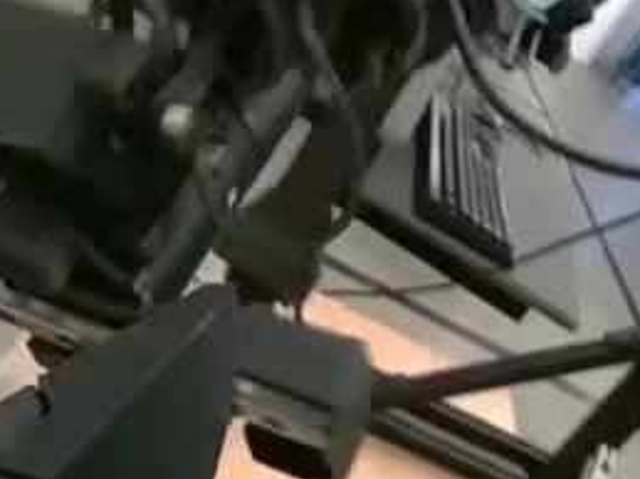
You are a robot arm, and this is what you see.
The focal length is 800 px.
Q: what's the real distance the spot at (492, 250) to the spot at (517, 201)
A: 7.1 inches.
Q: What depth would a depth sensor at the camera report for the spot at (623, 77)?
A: 195.8 inches.
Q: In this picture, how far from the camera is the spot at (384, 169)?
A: 43.1 inches.
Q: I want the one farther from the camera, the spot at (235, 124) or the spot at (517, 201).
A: The spot at (517, 201).
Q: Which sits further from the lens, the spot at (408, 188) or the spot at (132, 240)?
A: The spot at (408, 188).
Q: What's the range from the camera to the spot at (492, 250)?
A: 40.4 inches.
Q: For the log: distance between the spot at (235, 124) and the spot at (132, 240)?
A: 1.9 inches.
